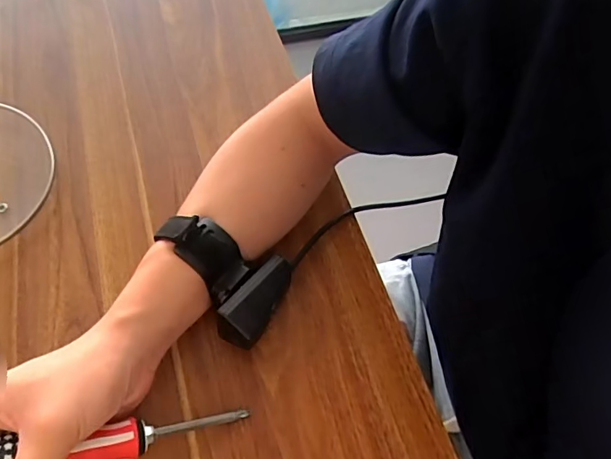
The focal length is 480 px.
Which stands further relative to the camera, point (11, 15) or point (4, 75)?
point (11, 15)

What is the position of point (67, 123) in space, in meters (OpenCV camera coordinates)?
(-0.237, -0.105, 0.448)

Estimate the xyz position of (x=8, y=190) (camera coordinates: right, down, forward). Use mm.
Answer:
(-266, -34, 401)

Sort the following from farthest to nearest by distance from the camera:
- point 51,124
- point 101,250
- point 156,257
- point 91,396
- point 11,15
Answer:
1. point 11,15
2. point 51,124
3. point 101,250
4. point 156,257
5. point 91,396

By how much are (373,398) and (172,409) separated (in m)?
0.145

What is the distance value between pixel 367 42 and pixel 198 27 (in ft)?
0.925

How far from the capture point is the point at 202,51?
521 millimetres

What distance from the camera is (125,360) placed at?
0.955ft

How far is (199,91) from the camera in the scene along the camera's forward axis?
485 mm

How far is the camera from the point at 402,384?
37.1 cm

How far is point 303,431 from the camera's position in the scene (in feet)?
1.128

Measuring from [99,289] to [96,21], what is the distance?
344 mm

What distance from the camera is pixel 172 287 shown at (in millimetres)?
320

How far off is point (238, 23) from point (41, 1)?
0.783 ft

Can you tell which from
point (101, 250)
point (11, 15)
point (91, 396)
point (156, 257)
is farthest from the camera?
point (11, 15)

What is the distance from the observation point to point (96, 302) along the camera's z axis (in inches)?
14.32

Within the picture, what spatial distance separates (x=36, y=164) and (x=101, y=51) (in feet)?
0.553

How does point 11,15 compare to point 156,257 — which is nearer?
point 156,257

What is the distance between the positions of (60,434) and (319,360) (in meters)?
0.187

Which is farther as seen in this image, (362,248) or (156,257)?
(362,248)

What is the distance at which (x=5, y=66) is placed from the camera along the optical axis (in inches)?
18.85

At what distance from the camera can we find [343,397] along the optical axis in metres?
0.361

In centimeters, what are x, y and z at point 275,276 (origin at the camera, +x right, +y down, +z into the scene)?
(-2.4, 3.4, 35.9)
